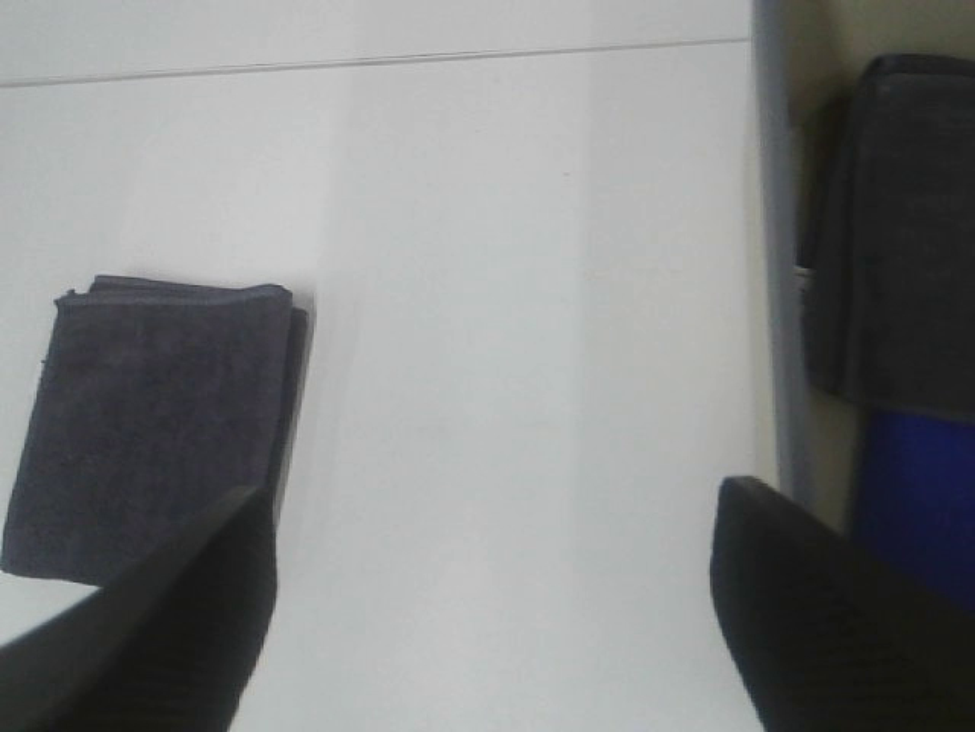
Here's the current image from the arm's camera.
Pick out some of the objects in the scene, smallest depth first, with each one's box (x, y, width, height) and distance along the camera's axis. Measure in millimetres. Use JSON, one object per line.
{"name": "blue folded cloth", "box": [852, 410, 123, 203], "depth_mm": 343}
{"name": "dark gray folded cloth", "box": [804, 55, 171, 363], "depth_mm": 355}
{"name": "dark gray folded cloth", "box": [0, 278, 305, 306], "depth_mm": 438}

